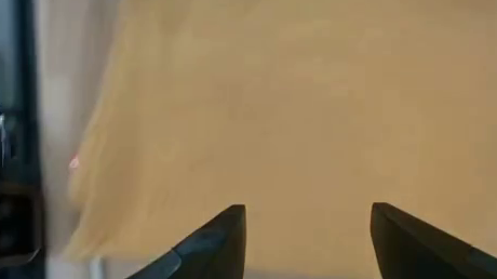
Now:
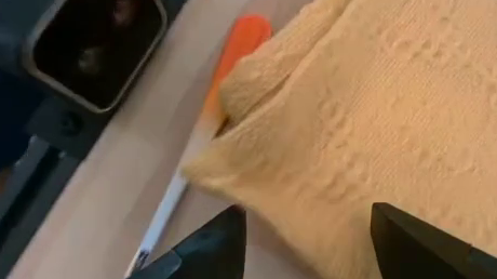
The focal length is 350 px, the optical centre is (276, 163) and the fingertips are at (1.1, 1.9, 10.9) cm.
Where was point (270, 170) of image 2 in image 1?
[113, 230]
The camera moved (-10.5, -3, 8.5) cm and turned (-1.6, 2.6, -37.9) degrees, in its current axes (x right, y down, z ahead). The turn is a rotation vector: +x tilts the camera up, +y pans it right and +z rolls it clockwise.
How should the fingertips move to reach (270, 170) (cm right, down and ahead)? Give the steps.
In image 1: (113, 230)
Lens distortion: small
Corrected for the turn = (113, 230) rotated by (1.6, -2.6, 37.9) degrees = (90, 100)
Shift in x = 90 − 270 = -180 px
Pixels from centre = 90 − 276 = -186 px
Depth = (focal length × move right − pixels from centre × move ahead) / shift = (350 × (-10.5) − (-186) × 8.5) / (-180) = (-3675 − (-1581)) / (-180) = -2094 / (-180) = 11.6 cm
Right of the camera = (x − centre x) × depth / focal length = (270 − 276) × 11.6 / 350 = -0.2 cm
Down from the camera = (y − centre y) × depth / focal length = (170 − 163) × 11.6 / 350 = 0.2 cm
From the fingertips = (right, down, depth) − fingertips = (-0.2, 0.2, 11.6) − (1.1, 1.9, 10.9) = (-1.3, -1.7, 0.7) cm
Is that point where the fingertips would close? maybe
